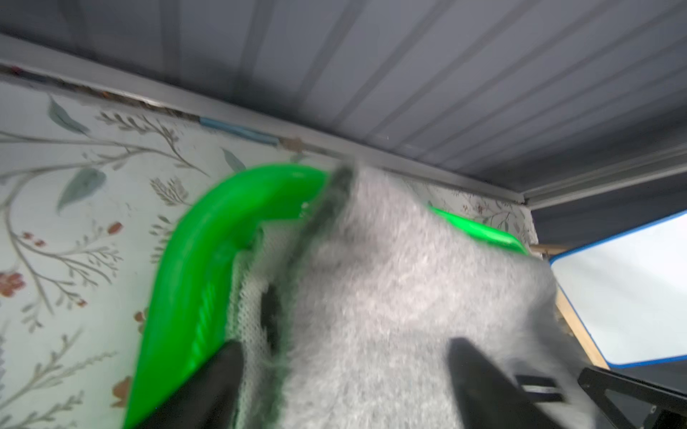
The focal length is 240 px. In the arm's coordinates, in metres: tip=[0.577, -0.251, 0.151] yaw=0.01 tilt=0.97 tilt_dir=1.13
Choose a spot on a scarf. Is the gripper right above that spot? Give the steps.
Scarf: at (390, 297)
Where the gripper would land: (316, 343)
Gap right in the picture ≈ 0.049 m
Gap up in the picture ≈ 0.022 m
Picture right, in the arm's axes = (cos(yaw), sin(yaw)) = (cos(0.01), sin(0.01)) = (1.000, 0.010)
Picture up, in the arm's axes = (-sin(yaw), cos(yaw)) = (-0.010, 1.000)
Move = gap right × picture right + gap up × picture up = 0.049 × (1.000, 0.010) + 0.022 × (-0.010, 1.000) = (0.049, 0.022) m
Target = tip + move = (0.577, -0.251) + (0.049, 0.022) = (0.626, -0.229) m
Distance to move = √(0.049² + 0.022²) = 0.054 m
Lined up (within 0.02 m)? 0.054 ≥ 0.02, so no
